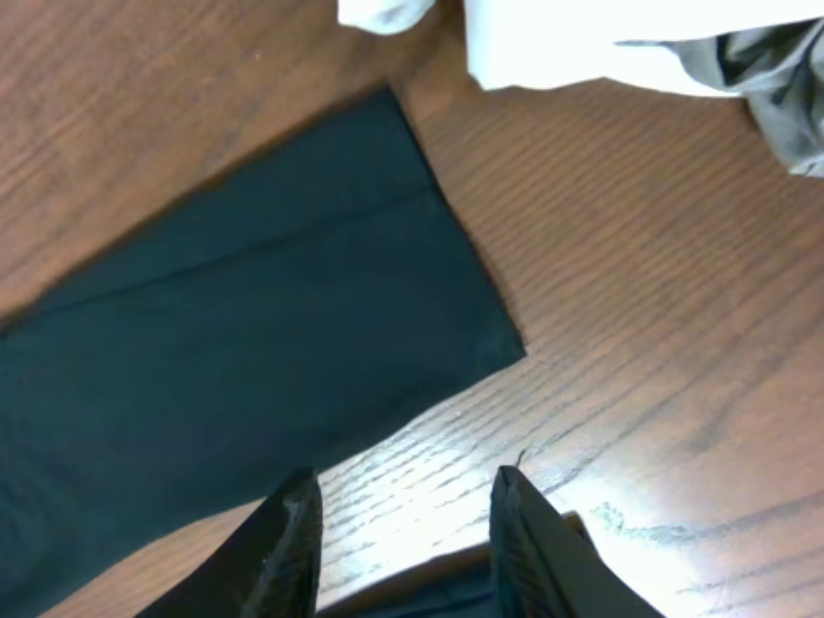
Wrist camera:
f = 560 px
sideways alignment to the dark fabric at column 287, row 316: Left 2.1 in
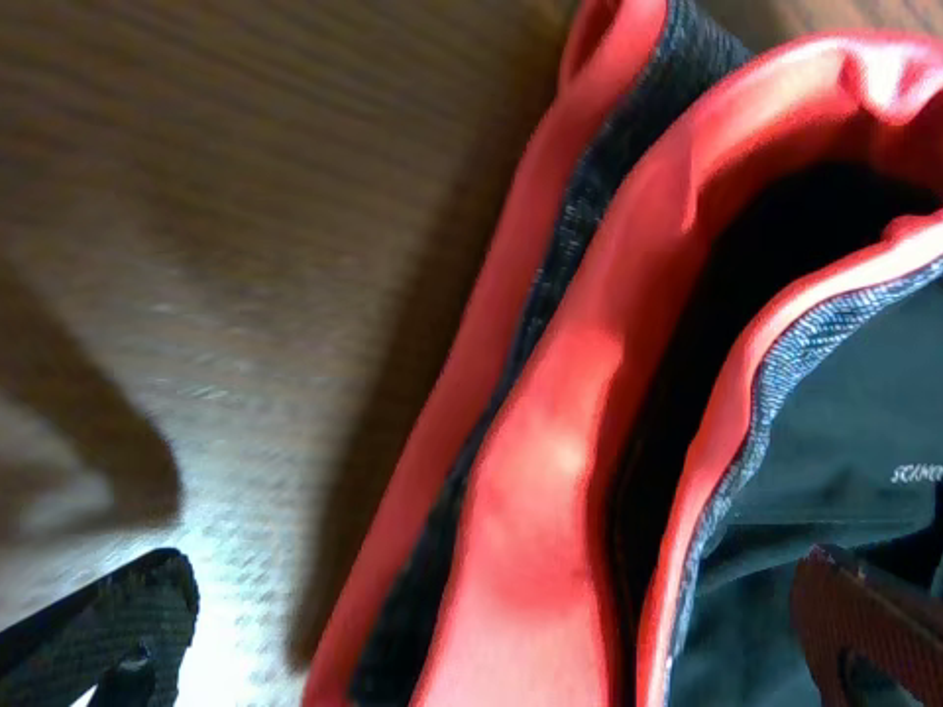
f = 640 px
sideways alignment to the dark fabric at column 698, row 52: Right 1.3 in
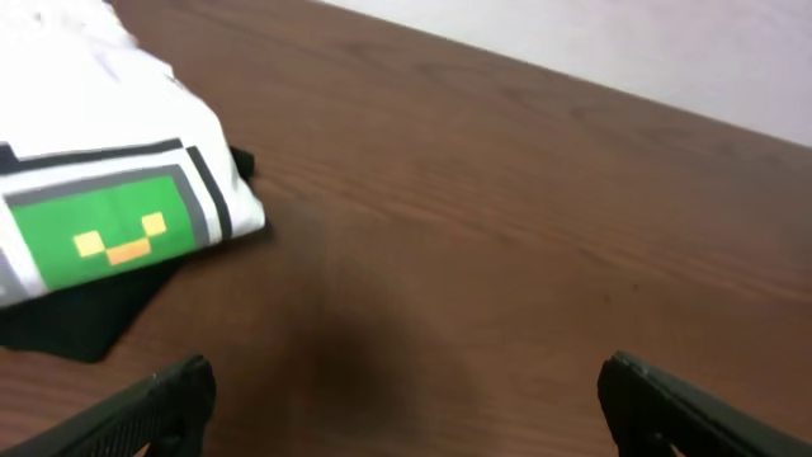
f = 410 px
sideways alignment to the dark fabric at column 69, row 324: Left 6.6 in
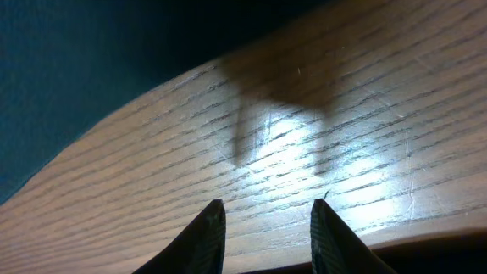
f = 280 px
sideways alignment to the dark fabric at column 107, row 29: Left 2.1 in
